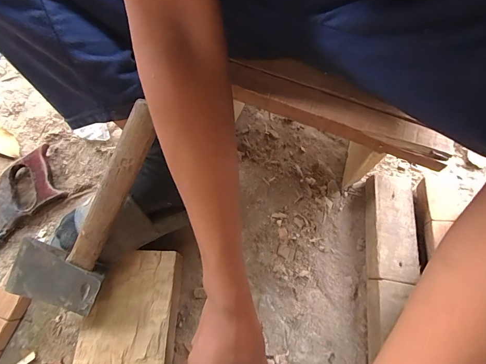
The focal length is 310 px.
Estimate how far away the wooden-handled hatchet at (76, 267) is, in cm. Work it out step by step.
Edge pixels: (140, 99), (61, 308)
Actual span: about 25.6 cm
Span in pixels = sqrt((140 - 61)^2 + (308 - 99)^2) = 223 px
Distance from the camera = focal length * actual span / span in pixels = 310 * 25.6 / 223 = 35.6 cm
